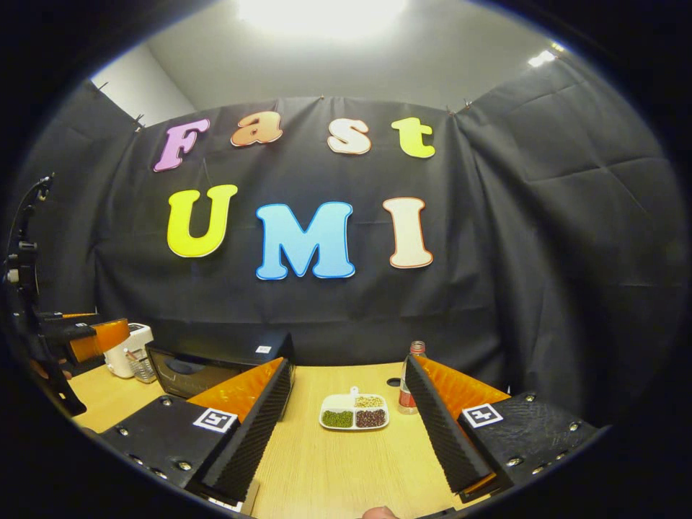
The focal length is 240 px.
So is the oven seen at (x=208, y=364) further from the camera than 20 cm, would you say? Reply YES or NO.
YES
Next, the distance between the oven seen at (x=208, y=364) and pixel (x=401, y=303).
About 61.6 cm
Pixel (x=295, y=120) closer than 200 cm to the lens? Reply YES or NO.
YES
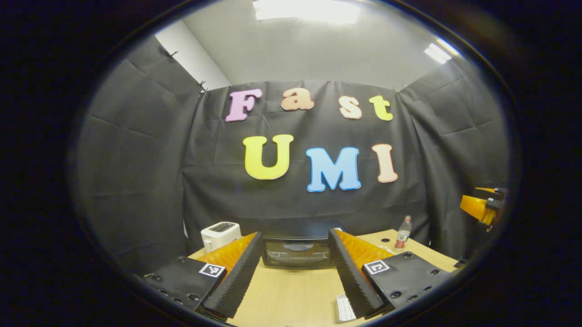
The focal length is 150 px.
So is the white toaster seen at (x=219, y=234) further from the camera than 110 cm, would you say? Reply YES or NO.
NO
Next, the distance between pixel (x=197, y=129) and the small drink bottle seen at (x=402, y=233).
About 160.0 cm
The small drink bottle seen at (x=402, y=233) closer than 94 cm to the lens? Reply YES or NO.
YES
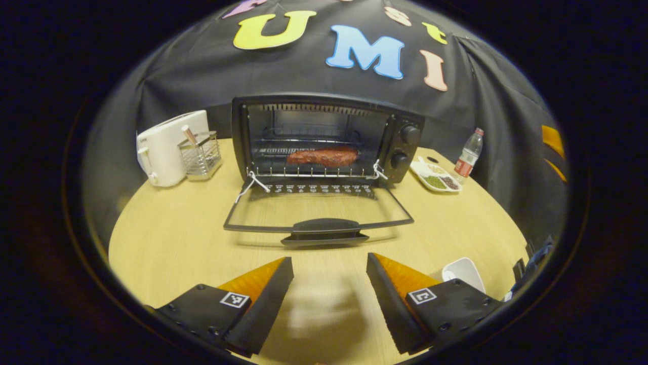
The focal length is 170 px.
So is the door handle seen at (x=324, y=232) further from the camera than 8 cm, would you say? Reply YES or NO.
YES
Next, the distance between the door handle seen at (x=324, y=232) and pixel (x=383, y=249).
About 10.8 cm
Pixel (x=426, y=262) closer than 10 cm to the lens? Reply YES or NO.
NO
